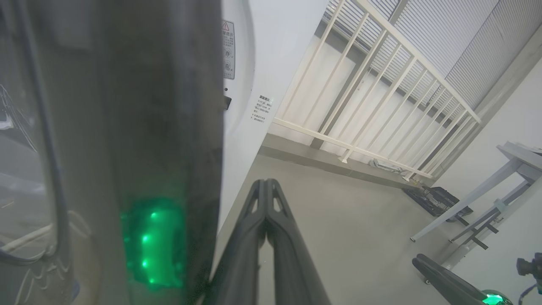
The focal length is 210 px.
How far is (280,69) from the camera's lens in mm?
340

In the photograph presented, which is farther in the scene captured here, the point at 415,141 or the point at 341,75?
the point at 415,141

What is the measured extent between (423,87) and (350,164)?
763mm

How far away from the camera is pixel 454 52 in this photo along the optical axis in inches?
58.23

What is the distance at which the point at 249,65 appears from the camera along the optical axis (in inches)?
12.95

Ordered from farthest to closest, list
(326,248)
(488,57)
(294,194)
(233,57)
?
(488,57), (294,194), (326,248), (233,57)

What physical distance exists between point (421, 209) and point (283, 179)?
4.458ft

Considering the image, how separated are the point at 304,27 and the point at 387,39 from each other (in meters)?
1.154

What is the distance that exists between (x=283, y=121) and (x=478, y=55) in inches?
65.57

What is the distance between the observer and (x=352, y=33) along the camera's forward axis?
113.3 cm

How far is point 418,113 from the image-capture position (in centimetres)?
161.2

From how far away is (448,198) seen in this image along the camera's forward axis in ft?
6.199

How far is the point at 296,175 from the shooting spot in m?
1.293

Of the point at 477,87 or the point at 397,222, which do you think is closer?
the point at 397,222

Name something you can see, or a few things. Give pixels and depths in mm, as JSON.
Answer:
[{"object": "black case", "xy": [436, 201], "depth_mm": 1854}, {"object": "white railing", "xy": [380, 98], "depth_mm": 1431}]

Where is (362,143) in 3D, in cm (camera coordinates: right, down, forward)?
(70.8, -3.8, 161.9)

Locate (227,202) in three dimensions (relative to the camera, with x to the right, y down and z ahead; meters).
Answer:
(-0.096, 0.119, 0.458)

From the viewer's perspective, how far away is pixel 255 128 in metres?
0.378
